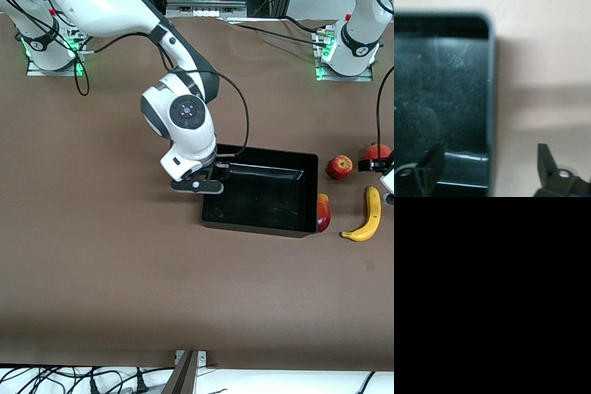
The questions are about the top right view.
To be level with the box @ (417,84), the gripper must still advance 12.3 cm.
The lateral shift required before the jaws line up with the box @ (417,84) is 11.3 cm to the left.
